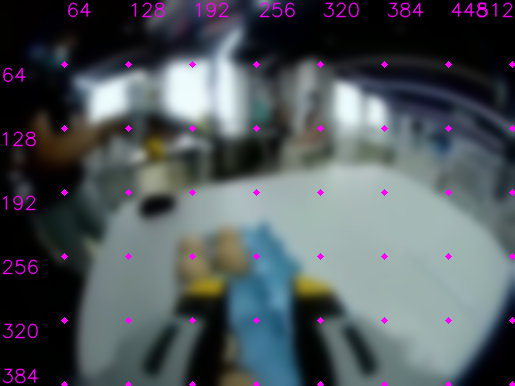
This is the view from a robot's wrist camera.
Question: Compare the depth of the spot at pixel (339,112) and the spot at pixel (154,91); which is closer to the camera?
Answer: the spot at pixel (154,91)

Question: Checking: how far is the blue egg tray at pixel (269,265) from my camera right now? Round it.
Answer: 8 inches

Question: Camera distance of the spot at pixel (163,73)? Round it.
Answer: 112 inches

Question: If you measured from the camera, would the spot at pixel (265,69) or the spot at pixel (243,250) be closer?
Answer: the spot at pixel (243,250)

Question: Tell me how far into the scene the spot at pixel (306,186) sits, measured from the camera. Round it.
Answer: 19 inches

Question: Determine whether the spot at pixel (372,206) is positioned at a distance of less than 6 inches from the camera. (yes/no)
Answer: no

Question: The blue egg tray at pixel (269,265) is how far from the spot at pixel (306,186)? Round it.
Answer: 13 inches

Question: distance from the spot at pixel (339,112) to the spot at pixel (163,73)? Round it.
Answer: 210 inches

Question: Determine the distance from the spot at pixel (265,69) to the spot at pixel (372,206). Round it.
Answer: 64 inches

